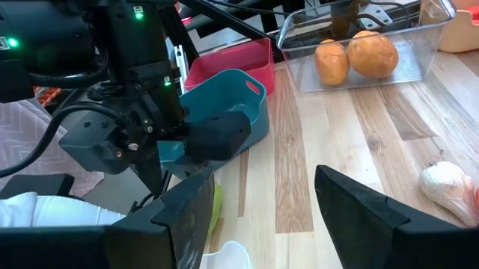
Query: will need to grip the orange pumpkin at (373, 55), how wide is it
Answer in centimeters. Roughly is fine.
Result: 8 cm
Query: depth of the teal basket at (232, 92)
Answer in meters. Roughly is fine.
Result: 0.49 m
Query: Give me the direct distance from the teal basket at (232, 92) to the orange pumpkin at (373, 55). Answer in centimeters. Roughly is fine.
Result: 25 cm
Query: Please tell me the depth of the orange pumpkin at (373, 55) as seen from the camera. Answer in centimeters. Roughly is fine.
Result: 38 cm
